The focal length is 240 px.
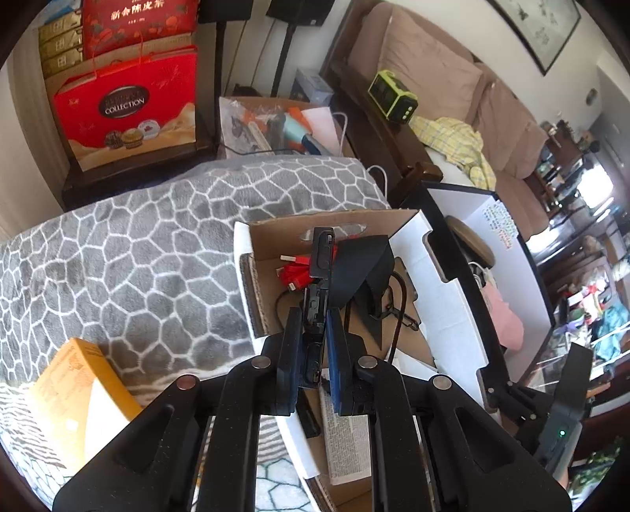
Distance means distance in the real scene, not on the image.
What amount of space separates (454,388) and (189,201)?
0.256 metres

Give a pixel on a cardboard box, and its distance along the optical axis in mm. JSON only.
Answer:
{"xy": [246, 275], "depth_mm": 154}

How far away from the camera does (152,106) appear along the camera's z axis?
13.99 inches

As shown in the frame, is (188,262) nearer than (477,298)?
Yes

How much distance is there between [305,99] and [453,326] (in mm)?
843

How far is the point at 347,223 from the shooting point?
0.690 feet

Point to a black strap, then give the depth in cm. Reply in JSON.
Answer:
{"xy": [364, 268], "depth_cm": 18.7}

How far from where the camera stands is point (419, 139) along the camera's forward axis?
0.688 metres

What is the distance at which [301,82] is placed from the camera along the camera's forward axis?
75.6 cm

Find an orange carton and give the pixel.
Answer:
[75,378]

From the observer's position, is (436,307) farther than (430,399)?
Yes

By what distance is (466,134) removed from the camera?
66.2 centimetres

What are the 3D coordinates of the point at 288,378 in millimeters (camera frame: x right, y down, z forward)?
(-8, 40, 72)

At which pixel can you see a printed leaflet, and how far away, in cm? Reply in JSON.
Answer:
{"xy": [347, 440], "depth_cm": 14.7}

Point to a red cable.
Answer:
[295,271]

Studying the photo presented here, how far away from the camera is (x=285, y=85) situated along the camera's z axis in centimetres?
82.3

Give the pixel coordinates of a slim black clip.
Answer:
(320, 275)

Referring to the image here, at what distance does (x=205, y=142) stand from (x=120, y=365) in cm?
52.9

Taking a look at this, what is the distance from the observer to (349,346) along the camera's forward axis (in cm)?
8.9

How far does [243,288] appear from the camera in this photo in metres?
0.151

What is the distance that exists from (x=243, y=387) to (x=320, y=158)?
31.7 cm

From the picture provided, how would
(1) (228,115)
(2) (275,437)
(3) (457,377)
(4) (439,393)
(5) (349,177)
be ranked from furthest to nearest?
(1) (228,115) → (5) (349,177) → (3) (457,377) → (2) (275,437) → (4) (439,393)

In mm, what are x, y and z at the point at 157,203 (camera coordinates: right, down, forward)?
(-160, -52, 210)
